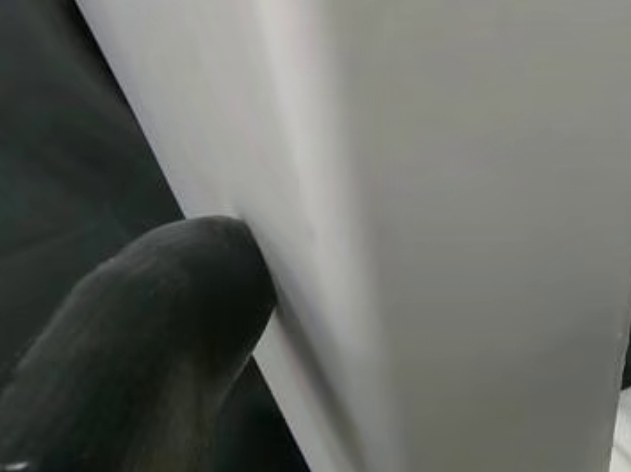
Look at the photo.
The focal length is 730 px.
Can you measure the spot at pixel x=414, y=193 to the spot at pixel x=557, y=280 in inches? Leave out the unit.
0.9

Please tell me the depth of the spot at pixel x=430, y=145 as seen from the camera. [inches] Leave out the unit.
2.5

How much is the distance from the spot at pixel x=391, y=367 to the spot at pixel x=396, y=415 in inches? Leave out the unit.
0.3

